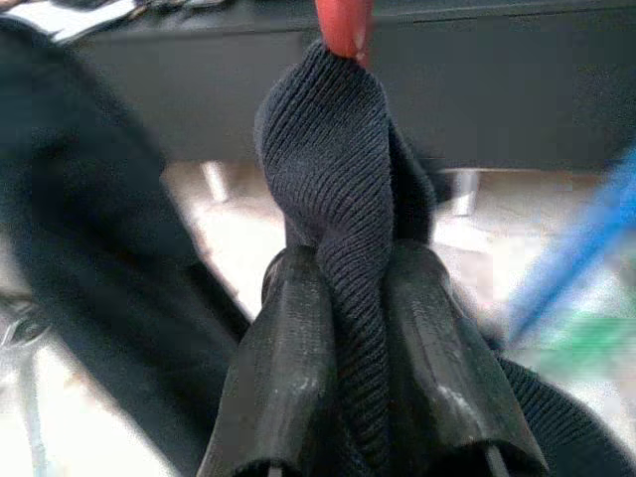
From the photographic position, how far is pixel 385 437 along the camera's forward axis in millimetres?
63

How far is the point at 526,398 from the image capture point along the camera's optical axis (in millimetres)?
97

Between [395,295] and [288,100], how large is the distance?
0.131 ft

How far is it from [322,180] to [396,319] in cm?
2.7

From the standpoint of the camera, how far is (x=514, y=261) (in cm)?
95.7

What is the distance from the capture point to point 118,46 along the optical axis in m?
0.89

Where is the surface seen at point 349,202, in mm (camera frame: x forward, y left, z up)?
(71, -4, 6)

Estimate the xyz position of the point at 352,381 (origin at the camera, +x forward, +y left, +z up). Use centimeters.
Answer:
(6.4, -0.4, -2.3)

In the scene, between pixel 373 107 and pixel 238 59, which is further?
pixel 238 59

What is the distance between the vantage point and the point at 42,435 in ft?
2.62

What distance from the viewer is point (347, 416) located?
0.208 feet

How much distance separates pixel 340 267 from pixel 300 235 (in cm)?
1.5

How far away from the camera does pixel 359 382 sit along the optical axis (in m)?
0.06

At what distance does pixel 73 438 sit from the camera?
2.604 feet

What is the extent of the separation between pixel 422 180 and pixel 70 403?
3.325 ft

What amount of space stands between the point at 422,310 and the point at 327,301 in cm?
1.5

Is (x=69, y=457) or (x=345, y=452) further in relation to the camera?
(x=69, y=457)

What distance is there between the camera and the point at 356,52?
0.07 metres

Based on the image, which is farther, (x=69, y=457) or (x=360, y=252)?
(x=69, y=457)

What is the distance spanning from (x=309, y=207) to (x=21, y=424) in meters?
1.05

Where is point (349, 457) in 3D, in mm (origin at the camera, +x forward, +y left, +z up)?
(62, -4, -34)
